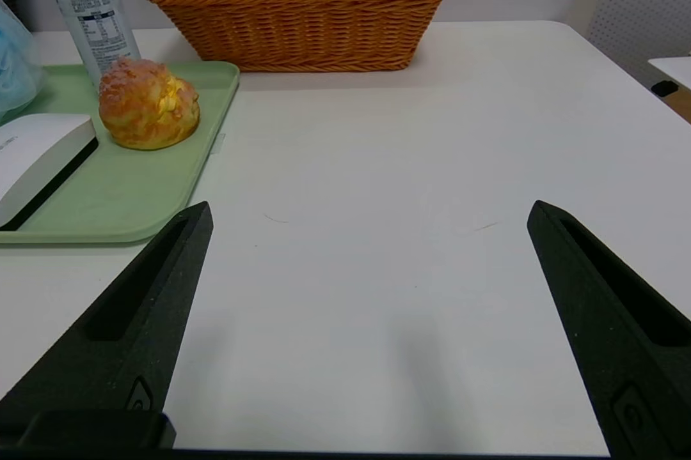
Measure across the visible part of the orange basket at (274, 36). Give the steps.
True size ≈ 23.8 cm
Opposite edges: (183, 35), (421, 35)
Apparent size = 421 − 183 = 238 px
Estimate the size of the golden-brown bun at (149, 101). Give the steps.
True size ≈ 6.9 cm
Opposite edges: (147, 150), (152, 61)
Apparent size = √((152 − 147)² + (150 − 61)²) = 89 px
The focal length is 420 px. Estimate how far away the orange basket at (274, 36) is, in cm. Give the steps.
Depth = focal length × true size ÷ apparent size = 420 × 23.8 ÷ 238 = 42.0 cm
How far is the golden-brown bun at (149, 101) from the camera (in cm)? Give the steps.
Depth = focal length × true size ÷ apparent size = 420 × 6.9 ÷ 89 = 32.6 cm
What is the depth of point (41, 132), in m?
0.293
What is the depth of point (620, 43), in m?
0.660
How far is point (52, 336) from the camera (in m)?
0.202
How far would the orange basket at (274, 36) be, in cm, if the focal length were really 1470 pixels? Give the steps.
Depth = focal length × true size ÷ apparent size = 1470 × 23.8 ÷ 238 = 147.0 cm
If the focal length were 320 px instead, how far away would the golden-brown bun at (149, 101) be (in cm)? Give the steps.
Depth = focal length × true size ÷ apparent size = 320 × 6.9 ÷ 89 = 24.8 cm
